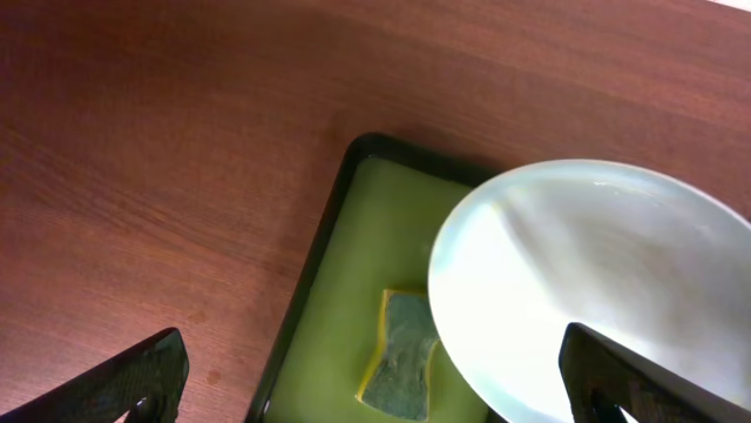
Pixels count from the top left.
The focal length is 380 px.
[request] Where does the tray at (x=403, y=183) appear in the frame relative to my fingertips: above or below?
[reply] above
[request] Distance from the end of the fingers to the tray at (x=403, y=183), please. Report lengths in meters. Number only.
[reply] 0.266
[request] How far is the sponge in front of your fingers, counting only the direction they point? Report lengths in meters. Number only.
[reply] 0.134
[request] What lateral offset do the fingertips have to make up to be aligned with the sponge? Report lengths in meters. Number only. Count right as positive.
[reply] 0.015
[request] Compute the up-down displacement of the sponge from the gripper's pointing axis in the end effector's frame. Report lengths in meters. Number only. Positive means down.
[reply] 0.179
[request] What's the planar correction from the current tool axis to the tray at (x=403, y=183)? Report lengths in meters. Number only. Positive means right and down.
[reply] [0.025, 0.060]
